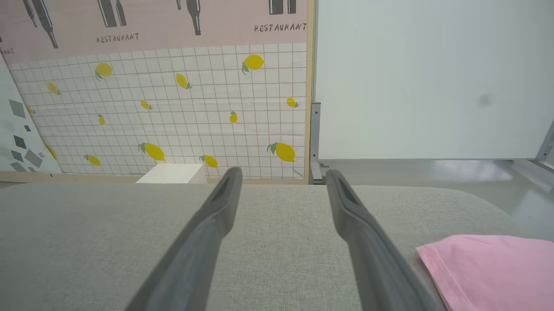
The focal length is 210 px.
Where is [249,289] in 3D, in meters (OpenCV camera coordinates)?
(-0.029, 0.140, 0.220)

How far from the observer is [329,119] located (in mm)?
969

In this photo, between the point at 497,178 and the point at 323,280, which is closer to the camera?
the point at 323,280

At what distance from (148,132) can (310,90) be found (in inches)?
26.97

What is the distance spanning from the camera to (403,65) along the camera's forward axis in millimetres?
850

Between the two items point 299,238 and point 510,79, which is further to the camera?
point 510,79

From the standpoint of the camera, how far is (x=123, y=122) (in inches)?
34.87

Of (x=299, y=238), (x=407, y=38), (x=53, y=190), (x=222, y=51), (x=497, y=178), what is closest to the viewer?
(x=299, y=238)

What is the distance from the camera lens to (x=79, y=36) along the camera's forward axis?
74.2 cm

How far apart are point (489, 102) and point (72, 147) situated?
1868 mm

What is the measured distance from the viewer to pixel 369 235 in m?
0.072

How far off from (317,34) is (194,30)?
44.6 centimetres

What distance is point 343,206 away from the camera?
84 mm

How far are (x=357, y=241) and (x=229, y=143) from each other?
84.3 centimetres

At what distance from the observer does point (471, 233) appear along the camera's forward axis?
28.1 cm

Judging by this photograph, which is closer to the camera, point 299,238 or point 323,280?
point 323,280

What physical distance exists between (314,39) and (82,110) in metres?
0.984

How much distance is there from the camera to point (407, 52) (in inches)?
32.67

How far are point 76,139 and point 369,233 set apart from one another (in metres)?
1.288

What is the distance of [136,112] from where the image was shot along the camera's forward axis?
860 mm

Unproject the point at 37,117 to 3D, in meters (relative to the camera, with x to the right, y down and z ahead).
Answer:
(-1.077, -0.166, 0.905)

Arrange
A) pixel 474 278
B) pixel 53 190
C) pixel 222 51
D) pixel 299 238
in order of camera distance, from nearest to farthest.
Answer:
1. pixel 474 278
2. pixel 299 238
3. pixel 53 190
4. pixel 222 51

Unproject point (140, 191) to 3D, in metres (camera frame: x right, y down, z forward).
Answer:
(-0.258, 0.070, 0.400)
